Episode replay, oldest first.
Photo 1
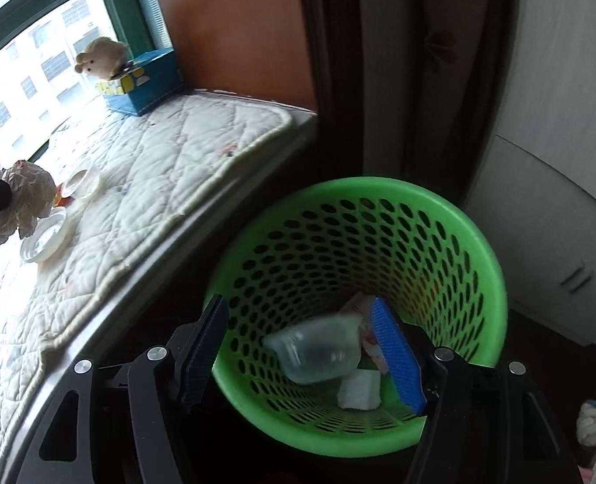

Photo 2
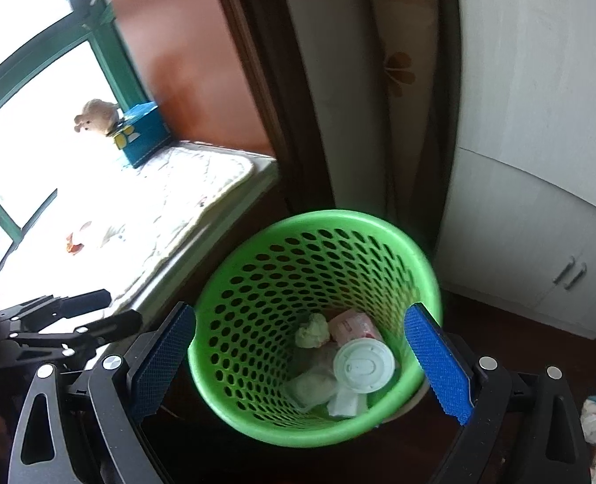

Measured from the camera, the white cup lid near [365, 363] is 394 millimeters away.
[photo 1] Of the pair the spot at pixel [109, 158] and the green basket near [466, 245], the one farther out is the spot at pixel [109, 158].
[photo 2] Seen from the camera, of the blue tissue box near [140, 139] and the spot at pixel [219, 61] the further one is the blue tissue box near [140, 139].
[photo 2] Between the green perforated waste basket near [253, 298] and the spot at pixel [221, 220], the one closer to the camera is the spot at pixel [221, 220].
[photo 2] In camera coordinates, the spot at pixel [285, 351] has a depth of 438 millimeters.
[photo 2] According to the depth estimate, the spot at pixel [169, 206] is 350 millimeters from the camera.
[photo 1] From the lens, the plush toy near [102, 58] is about 302 millimeters away.
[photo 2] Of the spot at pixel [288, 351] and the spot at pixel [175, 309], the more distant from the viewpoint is the spot at pixel [288, 351].
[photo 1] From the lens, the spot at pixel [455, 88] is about 412 millimeters away.
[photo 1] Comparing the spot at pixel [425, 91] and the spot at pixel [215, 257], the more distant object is the spot at pixel [425, 91].
